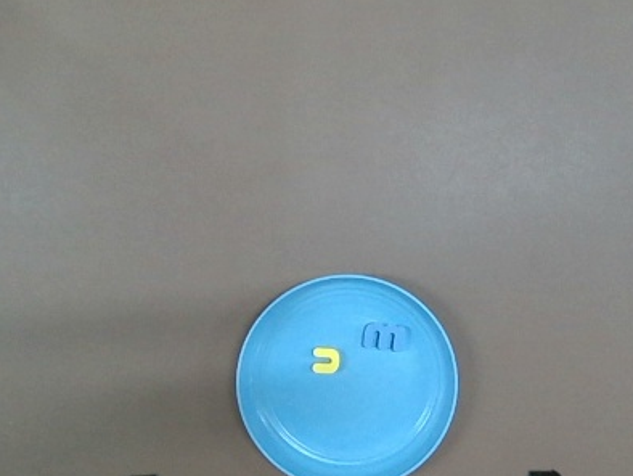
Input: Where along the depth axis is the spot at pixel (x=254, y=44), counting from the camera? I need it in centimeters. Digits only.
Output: 57.9
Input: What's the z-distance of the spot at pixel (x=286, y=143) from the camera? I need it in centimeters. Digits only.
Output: 57.8
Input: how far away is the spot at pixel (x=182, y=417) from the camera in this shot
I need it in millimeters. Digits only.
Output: 595
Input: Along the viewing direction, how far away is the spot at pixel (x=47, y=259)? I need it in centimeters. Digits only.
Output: 60.6
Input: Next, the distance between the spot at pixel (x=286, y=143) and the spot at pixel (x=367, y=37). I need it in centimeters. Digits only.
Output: 12.1
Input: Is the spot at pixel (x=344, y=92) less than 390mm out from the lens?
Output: No.
